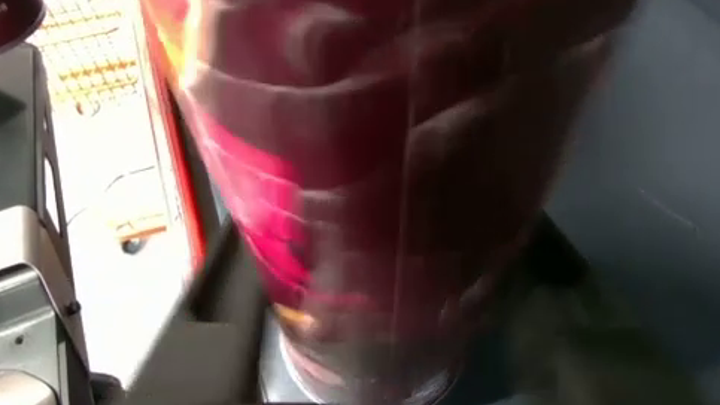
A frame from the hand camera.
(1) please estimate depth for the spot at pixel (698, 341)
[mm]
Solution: roughly 190 millimetres
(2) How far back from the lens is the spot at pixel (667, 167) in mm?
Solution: roughly 231 millimetres
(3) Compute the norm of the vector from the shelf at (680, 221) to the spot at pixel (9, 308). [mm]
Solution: roughly 398 millimetres
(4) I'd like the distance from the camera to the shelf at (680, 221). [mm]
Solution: roughly 216 millimetres
